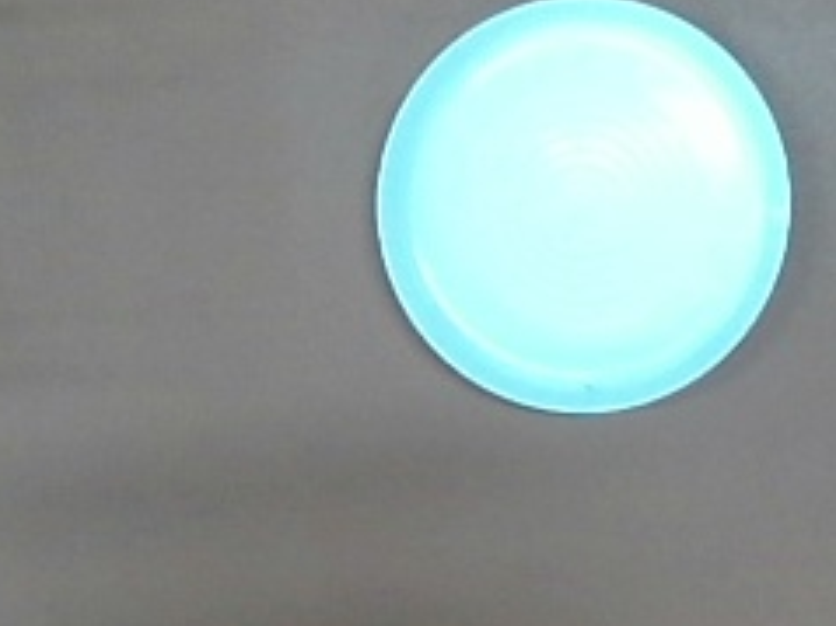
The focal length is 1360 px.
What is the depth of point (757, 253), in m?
0.62
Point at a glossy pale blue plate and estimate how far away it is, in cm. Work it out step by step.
Pixel: (585, 194)
Opposite edges: (379, 204), (788, 204)
Size in pixels = 788 - 379 = 409 px
Actual size: about 18.6 cm
Depth = focal length * actual size / size in pixels = 1360 * 18.6 / 409 = 61.8 cm
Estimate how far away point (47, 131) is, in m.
0.63
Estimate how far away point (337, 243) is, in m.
0.63
